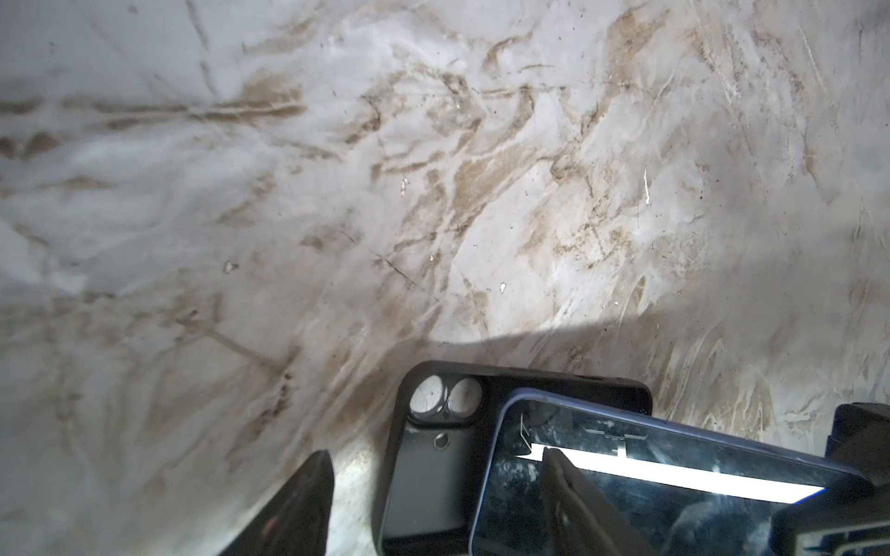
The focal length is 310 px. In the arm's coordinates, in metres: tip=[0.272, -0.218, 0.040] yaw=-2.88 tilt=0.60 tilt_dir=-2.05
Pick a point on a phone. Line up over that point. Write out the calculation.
Phone: at (696, 487)
Spot straight below the gripper: (402, 429)
Error right in the picture ≈ 0.104 m
Error up in the picture ≈ -0.022 m
Picture right, in the arm's axes = (cos(yaw), sin(yaw)) = (cos(-2.88), sin(-2.88)) = (-0.966, -0.259)
Picture up, in the arm's axes = (-sin(yaw), cos(yaw)) = (0.259, -0.966)
Move = error right × picture right + error up × picture up = 0.104 × (-0.966, -0.259) + (-0.022) × (0.259, -0.966) = (-0.106, -0.006) m
Goal = tip + move = (0.272, -0.218) + (-0.106, -0.006) = (0.166, -0.224) m
Length of the move = √((-0.106)² + (-0.006)²) = 0.106 m
Lined up before moving (within 0.02 m)? 0.106 ≥ 0.02, so no
